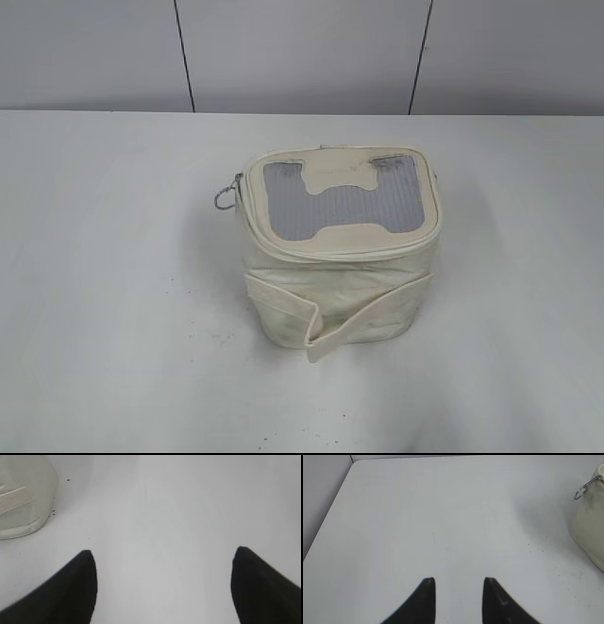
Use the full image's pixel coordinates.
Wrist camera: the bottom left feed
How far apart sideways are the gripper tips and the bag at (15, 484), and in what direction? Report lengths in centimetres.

16.8 cm to the left or so.

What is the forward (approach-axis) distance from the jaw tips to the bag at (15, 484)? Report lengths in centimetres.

Something like 21.1 cm.

